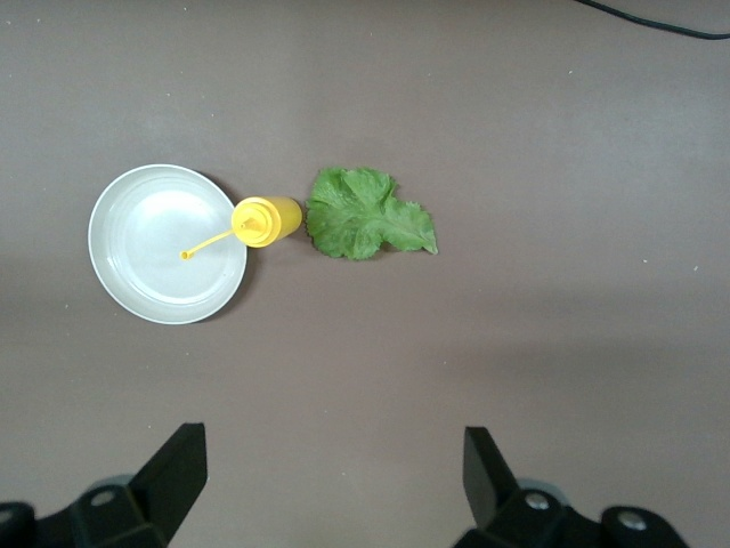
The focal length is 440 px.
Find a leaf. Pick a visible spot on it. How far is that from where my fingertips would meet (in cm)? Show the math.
Where the fingertips would meet: at (338, 436), depth ≈ 16.4 cm
Leaf: at (356, 214), depth ≈ 54.2 cm
Forward = object depth - fingertip depth = 54.2 - 16.4 = 37.8 cm
Right of the fingertips ≈ -0.3 cm
Down from the fingertips ≈ -13.5 cm
Total distance = √(forward² + right² + down²) = √(37.8² + (-0.3)² + (-13.5)²) = 40.1 cm
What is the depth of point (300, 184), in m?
0.548
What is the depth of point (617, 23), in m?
0.507
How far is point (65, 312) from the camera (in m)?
0.586
